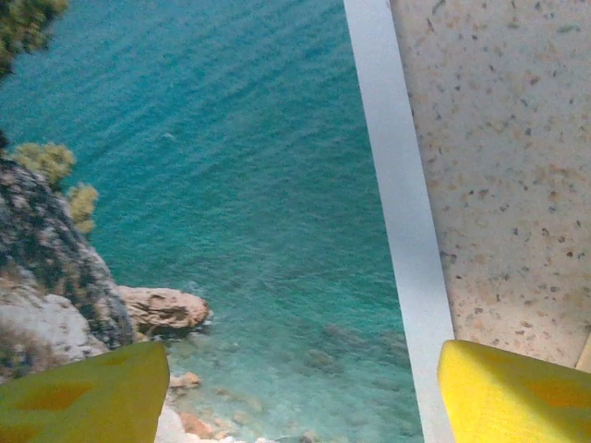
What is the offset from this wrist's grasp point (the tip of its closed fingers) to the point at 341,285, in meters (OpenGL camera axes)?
(0.015, 0.012, -0.042)

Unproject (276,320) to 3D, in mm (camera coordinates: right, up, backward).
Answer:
(-8, -37, -141)

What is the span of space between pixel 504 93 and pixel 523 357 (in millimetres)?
89

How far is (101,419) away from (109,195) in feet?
0.399

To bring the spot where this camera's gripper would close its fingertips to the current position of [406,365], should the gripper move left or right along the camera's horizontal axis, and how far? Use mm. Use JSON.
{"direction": "right", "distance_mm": 38}

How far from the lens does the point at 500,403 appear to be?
66 millimetres

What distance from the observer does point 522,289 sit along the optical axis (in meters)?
0.120

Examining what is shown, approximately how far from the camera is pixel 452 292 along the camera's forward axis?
0.126m

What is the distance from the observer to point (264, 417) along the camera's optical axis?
0.466 ft

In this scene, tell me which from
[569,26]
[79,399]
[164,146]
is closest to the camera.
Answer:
[79,399]

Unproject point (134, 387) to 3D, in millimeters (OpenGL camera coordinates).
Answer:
(-35, -34, -76)

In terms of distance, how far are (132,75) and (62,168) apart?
57 millimetres

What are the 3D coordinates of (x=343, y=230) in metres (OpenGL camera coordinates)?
(0.018, -0.002, -0.135)

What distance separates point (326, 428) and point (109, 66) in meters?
0.182

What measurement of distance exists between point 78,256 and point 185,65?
0.328 ft

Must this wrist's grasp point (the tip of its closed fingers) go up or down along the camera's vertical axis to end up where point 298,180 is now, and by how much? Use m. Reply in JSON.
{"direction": "up", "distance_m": 0.052}

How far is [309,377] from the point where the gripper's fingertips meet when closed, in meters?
0.051

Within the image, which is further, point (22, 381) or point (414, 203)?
point (414, 203)

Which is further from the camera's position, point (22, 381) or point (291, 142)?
point (291, 142)

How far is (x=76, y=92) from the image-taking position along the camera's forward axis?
6.70 inches

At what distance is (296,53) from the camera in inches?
5.56

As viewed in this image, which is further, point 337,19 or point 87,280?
point 87,280

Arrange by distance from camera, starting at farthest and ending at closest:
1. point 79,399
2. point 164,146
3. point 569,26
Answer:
point 164,146
point 569,26
point 79,399

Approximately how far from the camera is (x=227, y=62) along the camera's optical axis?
5.88 inches

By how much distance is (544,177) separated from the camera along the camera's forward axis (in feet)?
0.389

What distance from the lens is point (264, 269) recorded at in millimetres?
143

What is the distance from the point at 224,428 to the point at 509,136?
154 mm
